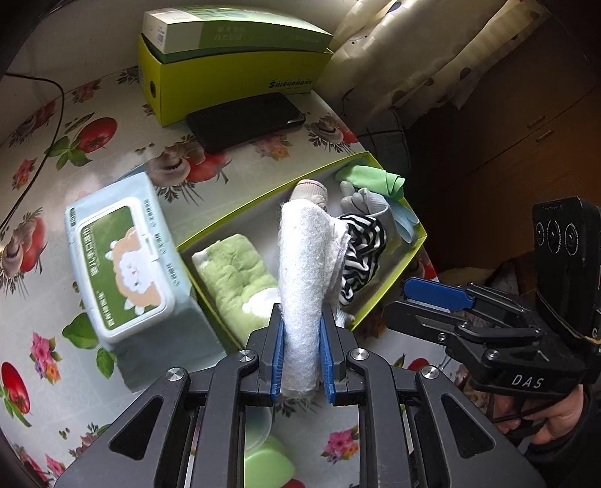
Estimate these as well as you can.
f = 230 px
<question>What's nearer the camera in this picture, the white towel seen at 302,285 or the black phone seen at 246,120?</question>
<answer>Between the white towel seen at 302,285 and the black phone seen at 246,120, the one closer to the camera is the white towel.</answer>
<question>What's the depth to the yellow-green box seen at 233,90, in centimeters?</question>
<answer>From where the picture was taken, the yellow-green box seen at 233,90 is about 24.9 centimetres away.</answer>
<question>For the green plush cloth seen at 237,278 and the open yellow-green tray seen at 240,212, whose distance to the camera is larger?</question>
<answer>Depth comparison of the green plush cloth seen at 237,278 and the open yellow-green tray seen at 240,212: the farther is the open yellow-green tray.</answer>
